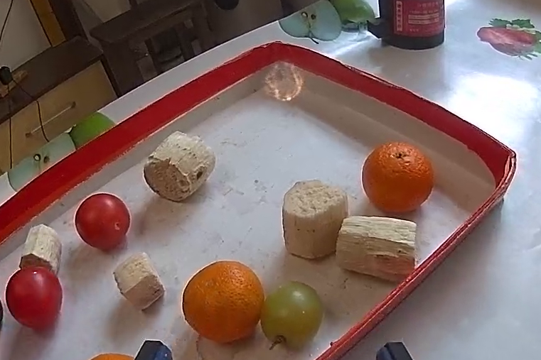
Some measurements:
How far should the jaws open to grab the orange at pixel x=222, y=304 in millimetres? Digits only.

33

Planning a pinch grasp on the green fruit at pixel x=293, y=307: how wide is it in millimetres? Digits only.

24

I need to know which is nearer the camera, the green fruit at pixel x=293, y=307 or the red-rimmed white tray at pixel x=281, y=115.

green fruit

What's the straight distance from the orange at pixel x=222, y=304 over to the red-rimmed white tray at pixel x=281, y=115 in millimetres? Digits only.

165

